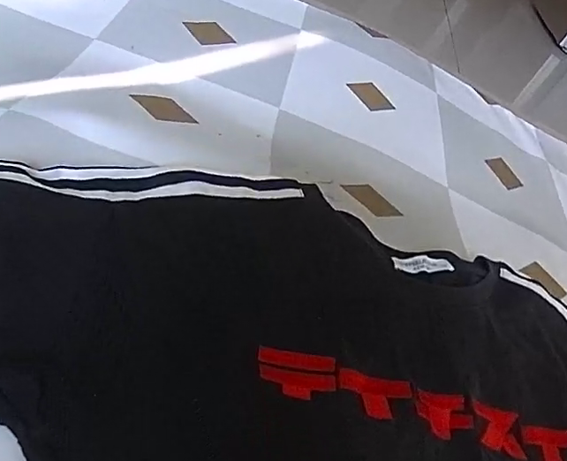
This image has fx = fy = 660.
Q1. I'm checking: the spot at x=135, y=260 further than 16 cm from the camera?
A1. yep

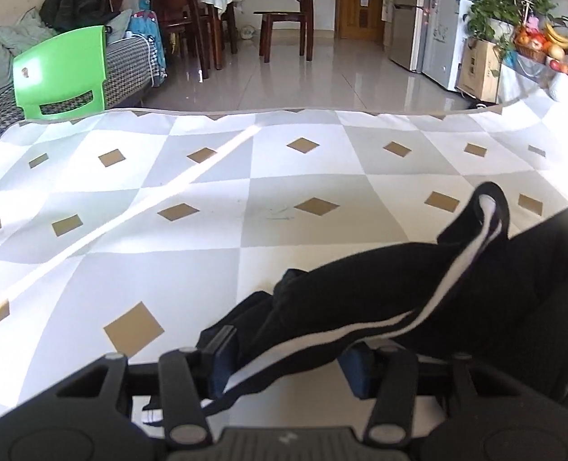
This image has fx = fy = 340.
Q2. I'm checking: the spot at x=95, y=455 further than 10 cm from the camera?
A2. nope

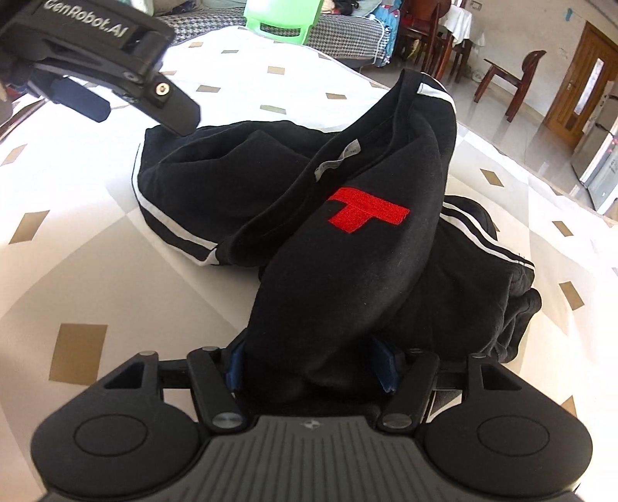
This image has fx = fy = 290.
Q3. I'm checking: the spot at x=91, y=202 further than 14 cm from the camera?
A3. yep

